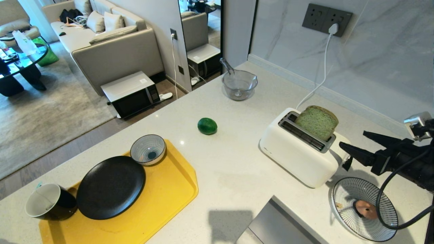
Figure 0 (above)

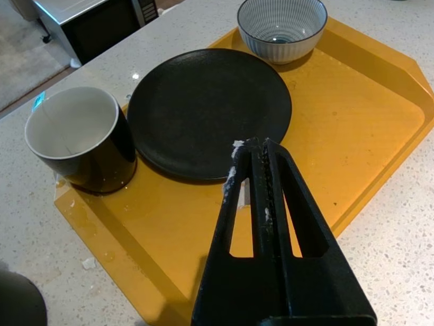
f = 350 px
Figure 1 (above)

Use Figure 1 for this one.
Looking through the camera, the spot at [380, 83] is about 44.1 cm away.
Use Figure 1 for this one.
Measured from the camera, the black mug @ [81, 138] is 38.2 cm away.
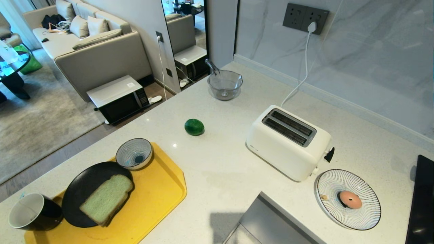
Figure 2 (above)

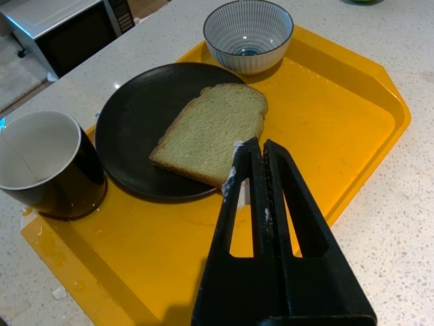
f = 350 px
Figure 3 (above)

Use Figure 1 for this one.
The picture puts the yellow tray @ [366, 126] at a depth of 40.8 cm.
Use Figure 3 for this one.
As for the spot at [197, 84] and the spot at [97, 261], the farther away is the spot at [197, 84].
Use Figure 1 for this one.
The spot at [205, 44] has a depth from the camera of 51.3 cm.
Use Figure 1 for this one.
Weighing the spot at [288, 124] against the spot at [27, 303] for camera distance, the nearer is the spot at [27, 303].
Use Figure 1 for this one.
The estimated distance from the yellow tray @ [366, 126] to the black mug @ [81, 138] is 33.0 cm.
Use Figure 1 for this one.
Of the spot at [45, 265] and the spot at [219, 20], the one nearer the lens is the spot at [45, 265].
